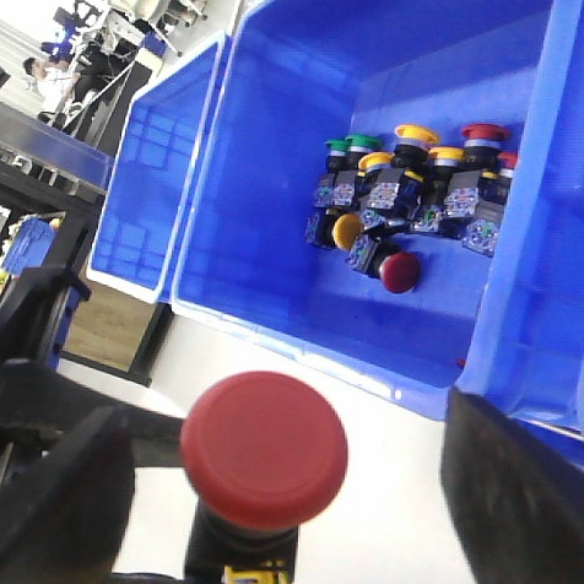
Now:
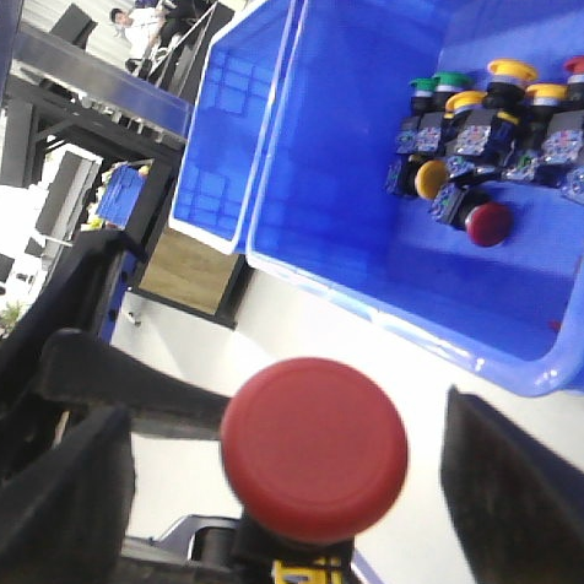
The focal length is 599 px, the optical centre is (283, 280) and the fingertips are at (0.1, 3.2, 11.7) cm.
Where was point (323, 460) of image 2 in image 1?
[275, 459]
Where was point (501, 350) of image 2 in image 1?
[416, 380]
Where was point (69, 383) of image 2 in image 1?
[20, 409]
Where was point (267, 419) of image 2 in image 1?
[223, 425]
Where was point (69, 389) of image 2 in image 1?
[20, 416]
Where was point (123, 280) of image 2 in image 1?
[67, 315]
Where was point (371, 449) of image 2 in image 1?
[316, 448]
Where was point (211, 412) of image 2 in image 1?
[162, 432]
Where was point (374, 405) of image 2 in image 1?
[319, 411]
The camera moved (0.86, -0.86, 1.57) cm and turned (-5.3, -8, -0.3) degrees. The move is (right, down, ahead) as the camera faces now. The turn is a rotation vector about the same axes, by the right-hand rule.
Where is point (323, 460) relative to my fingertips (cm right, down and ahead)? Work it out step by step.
Same point in image 1: (275, 459)
Lens distortion: small
Without the rotation = (275, 459) rotated by (5.3, 8, 0.3) degrees = (358, 401)
Parallax in y = 401 - 460 = -59 px
Pixels from centre = 401 - 280 = 121 px
Depth = (focal length * move down - pixels from centre * move ahead) / parallax = (599 * (-0.86) - 121 * 1.57) / (-59) = (-515.14 - 189.97) / (-59) = -705.11 / (-59) = 12.0 cm
Right of the camera = (x - centre x) * depth / focal length = (323 - 283) * 12.0 / 599 = 0.8 cm
Down from the camera = (y - centre y) * depth / focal length = (460 - 280) * 12.0 / 599 = 3.6 cm
From the fingertips = (right, down, depth) - fingertips = (0.8, 3.6, 12.0) - (0.1, 3.2, 11.7) = (0.7, 0.4, 0.3) cm
Between the fingers? yes
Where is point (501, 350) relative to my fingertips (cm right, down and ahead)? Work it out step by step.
Same point in image 1: (416, 380)
Lens distortion: small
Without the rotation = (416, 380) rotated by (5.3, 8, 0.3) degrees = (505, 328)
Parallax in y = 328 - 350 = -22 px
Pixels from centre = 328 - 280 = 48 px
Depth = (focal length * move down - pixels from centre * move ahead) / parallax = (599 * (-0.86) - 48 * 1.57) / (-22) = (-515.14 - 75.36) / (-22) = -590.5 / (-22) = 26.8 cm
Right of the camera = (x - centre x) * depth / focal length = (501 - 283) * 26.8 / 599 = 9.8 cm
Down from the camera = (y - centre y) * depth / focal length = (350 - 280) * 26.8 / 599 = 3.1 cm
From the fingertips = (right, down, depth) - fingertips = (9.8, 3.1, 26.8) - (0.1, 3.2, 11.7) = (9.7, -0.1, 15.1) cm
Between the fingers? no
